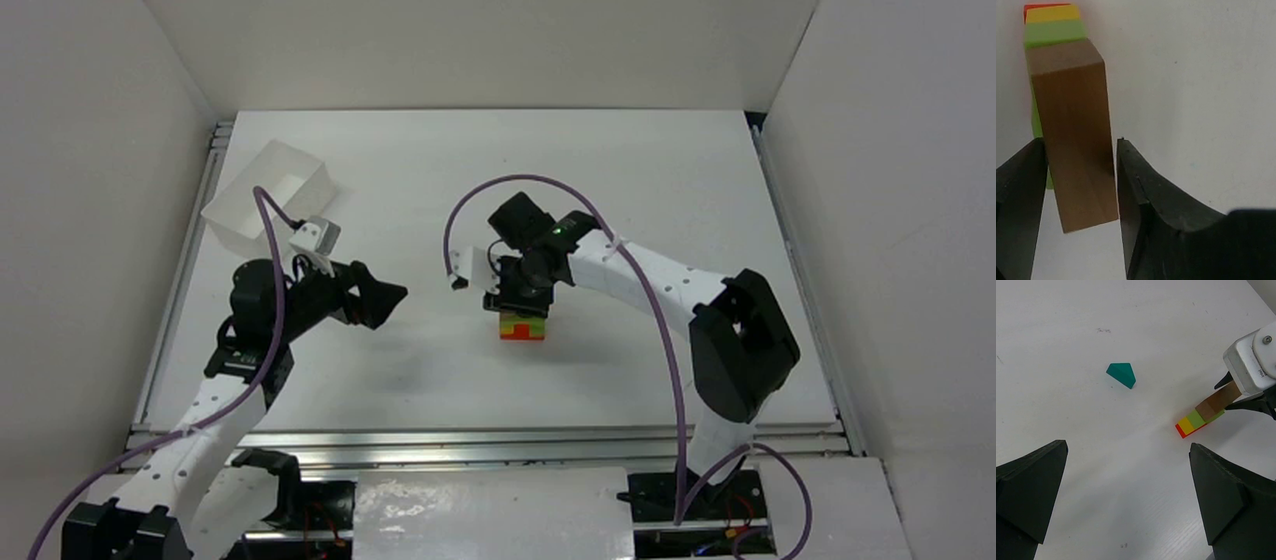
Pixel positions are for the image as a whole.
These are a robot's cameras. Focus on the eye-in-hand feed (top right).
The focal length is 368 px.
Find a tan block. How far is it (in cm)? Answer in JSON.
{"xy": [1073, 131], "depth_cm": 13.1}
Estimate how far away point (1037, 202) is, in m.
0.13
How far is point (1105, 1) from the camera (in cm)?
19.8
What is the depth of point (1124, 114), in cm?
23.5
